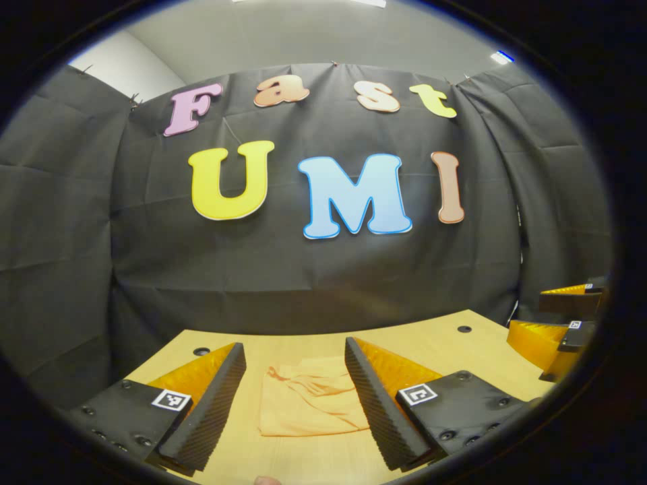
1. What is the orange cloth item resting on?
It is lying on the light wooden table, between the two gripper jaws.
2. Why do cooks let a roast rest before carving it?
Resting helps the meat hold on to its juices when it is cut.
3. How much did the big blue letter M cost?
Can't tell from the photo.
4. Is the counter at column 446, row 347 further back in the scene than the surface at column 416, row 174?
no
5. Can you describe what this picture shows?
A fisheye view shows a gripper's two jaws over a wooden table with an orange cloth item on it, in front of a dark curtain with colourful letters reading "Fast UMI".
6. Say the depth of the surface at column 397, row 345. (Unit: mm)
565 mm
